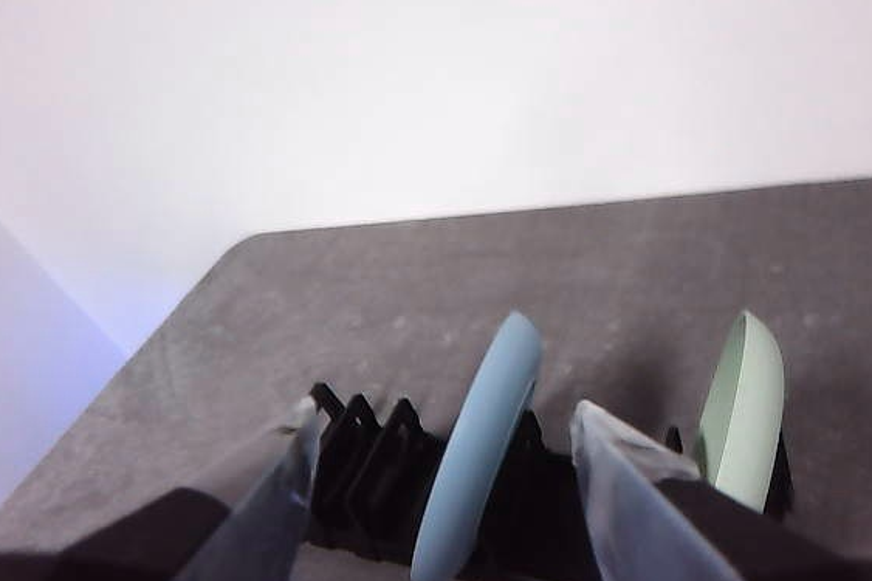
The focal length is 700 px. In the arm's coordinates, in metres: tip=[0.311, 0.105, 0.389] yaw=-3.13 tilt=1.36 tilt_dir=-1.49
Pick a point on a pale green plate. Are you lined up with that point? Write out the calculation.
Pale green plate: at (745, 406)
Where the gripper would land if lowered vertically: below the picture
Gap right in the picture ~ 0.091 m
Gap up in the picture ~ 0.147 m
Picture right, in the arm's axes = (cos(yaw), sin(yaw)) = (cos(-3.13), sin(-3.13)) = (-1.000, -0.012)
Picture up, in the arm's axes = (-sin(yaw), cos(yaw)) = (0.012, -1.000)
Move = gap right * picture right + gap up * picture up = 0.091 * (-1.000, -0.012) + 0.147 * (0.012, -1.000) = (-0.089, -0.148) m
Goal = tip + move = (0.311, 0.105) + (-0.089, -0.148) = (0.222, -0.043) m
Length of the move = sqrt((-0.089)**2 + (-0.148)**2) = 0.173 m
Lined up (within 0.02 m)? 0.173 >= 0.02, so no
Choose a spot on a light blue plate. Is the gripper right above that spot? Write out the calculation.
Light blue plate: at (480, 445)
Where the gripper would land if lowered vertically: below the picture
Gap right in the picture ~ -0.047 m
Gap up in the picture ~ 0.189 m
Picture right, in the arm's axes = (cos(yaw), sin(yaw)) = (cos(-3.13), sin(-3.13)) = (-1.000, -0.012)
Picture up, in the arm's axes = (-sin(yaw), cos(yaw)) = (0.012, -1.000)
Move = gap right * picture right + gap up * picture up = -0.047 * (-1.000, -0.012) + 0.189 * (0.012, -1.000) = (0.049, -0.188) m
Goal = tip + move = (0.311, 0.105) + (0.049, -0.188) = (0.360, -0.083) m
Length of the move = sqrt(0.049**2 + (-0.188)**2) = 0.194 m
Lined up (within 0.02 m)? 0.194 >= 0.02, so no
